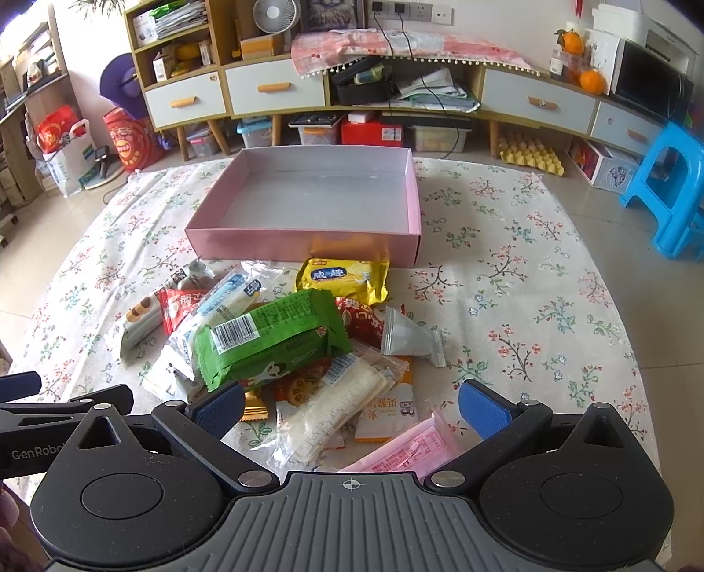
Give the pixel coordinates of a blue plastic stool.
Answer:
(669, 189)

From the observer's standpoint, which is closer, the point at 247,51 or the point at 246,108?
the point at 247,51

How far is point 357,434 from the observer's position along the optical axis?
0.221 metres

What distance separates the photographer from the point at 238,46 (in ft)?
2.983

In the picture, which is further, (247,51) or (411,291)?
(247,51)

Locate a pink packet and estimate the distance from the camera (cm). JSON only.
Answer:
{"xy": [405, 449], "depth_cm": 19.6}

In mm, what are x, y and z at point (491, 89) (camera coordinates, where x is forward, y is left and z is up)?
(875, -471, 728)

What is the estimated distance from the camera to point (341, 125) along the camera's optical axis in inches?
43.50

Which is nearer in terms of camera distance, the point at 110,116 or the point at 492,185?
the point at 492,185

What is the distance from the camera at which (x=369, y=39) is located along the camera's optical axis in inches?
32.81

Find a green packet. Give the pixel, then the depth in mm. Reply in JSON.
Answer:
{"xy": [269, 339], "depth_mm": 212}

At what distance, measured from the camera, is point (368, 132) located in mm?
1082

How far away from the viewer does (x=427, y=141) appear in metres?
1.099

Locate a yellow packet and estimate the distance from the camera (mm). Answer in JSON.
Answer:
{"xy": [343, 277], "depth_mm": 296}

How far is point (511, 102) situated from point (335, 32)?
667 millimetres

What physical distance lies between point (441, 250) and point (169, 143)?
1408 mm

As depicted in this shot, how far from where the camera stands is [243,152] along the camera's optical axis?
43.1 cm

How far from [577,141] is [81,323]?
1.734 m

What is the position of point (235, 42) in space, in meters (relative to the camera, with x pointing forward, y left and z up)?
(0.901, 0.450, 1.000)

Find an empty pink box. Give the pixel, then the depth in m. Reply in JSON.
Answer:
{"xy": [308, 242], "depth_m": 0.320}

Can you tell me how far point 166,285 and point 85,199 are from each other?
1.588m

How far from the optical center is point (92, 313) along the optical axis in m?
0.309
